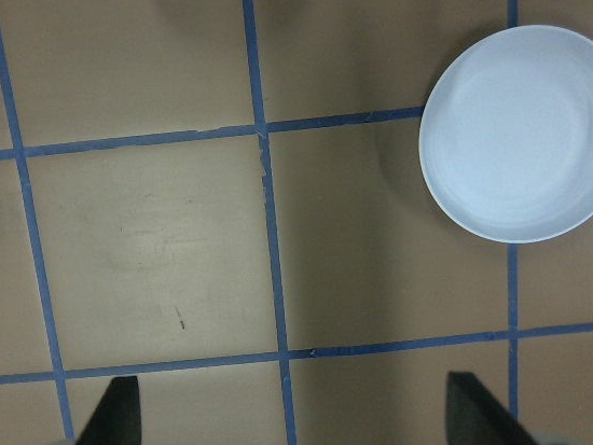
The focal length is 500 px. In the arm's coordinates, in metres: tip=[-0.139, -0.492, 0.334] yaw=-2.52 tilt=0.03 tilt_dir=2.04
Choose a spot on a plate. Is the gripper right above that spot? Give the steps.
Plate: pixel (505, 145)
Spot straight below the gripper: (267, 213)
Offset right in the image ≈ 0.231 m
Offset up in the image ≈ 0.061 m
Image right, in the arm's axes = (cos(yaw), sin(yaw)) = (cos(-2.52), sin(-2.52)) = (-0.813, -0.582)
Image up, in the arm's axes = (-sin(yaw), cos(yaw)) = (0.582, -0.813)
Move = offset right × image right + offset up × image up = 0.231 × (-0.813, -0.582) + 0.061 × (0.582, -0.813) = (-0.152, -0.184) m
Goal = tip + move = (-0.139, -0.492) + (-0.152, -0.184) = (-0.291, -0.676) m
Length of the move = √((-0.152)² + (-0.184)²) = 0.239 m
Lined up (within 0.02 m)? 0.239 ≥ 0.02, so no
